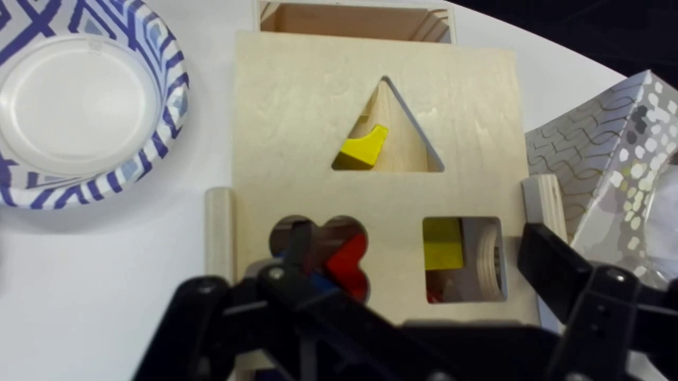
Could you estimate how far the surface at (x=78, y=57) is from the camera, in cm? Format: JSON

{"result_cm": 26.1}

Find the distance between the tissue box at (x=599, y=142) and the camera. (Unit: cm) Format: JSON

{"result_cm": 20.5}

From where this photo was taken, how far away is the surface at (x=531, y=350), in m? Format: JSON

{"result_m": 0.087}

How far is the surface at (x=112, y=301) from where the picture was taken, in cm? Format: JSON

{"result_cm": 24.3}

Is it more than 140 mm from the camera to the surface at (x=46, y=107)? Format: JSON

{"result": true}

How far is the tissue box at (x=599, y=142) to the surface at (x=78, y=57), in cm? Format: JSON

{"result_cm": 32.4}

